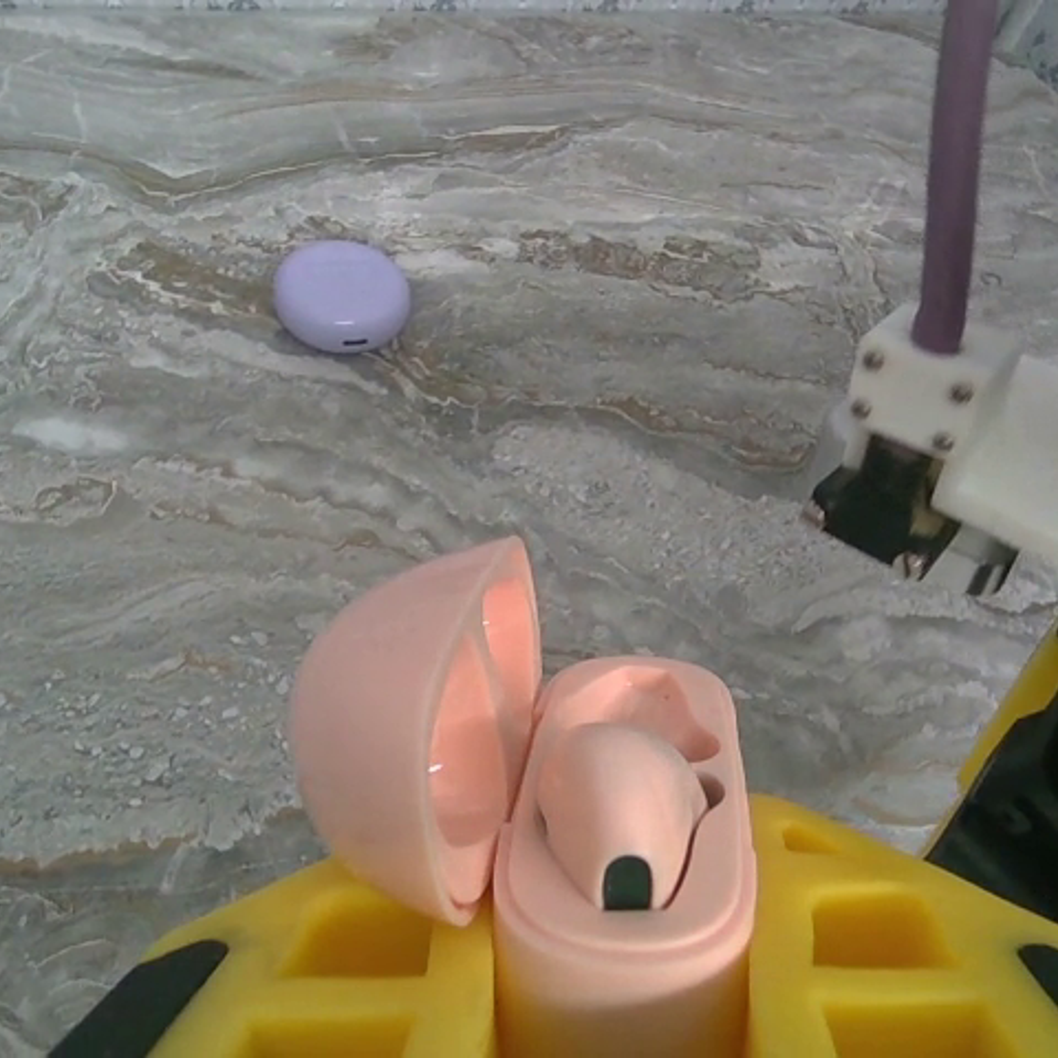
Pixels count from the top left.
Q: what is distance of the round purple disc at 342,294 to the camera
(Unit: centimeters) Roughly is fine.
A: roughly 31 cm
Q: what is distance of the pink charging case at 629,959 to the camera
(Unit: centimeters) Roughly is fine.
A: roughly 6 cm
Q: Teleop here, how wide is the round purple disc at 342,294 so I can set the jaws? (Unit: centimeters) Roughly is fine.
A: roughly 5 cm
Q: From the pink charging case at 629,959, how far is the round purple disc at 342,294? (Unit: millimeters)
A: roughly 297 mm
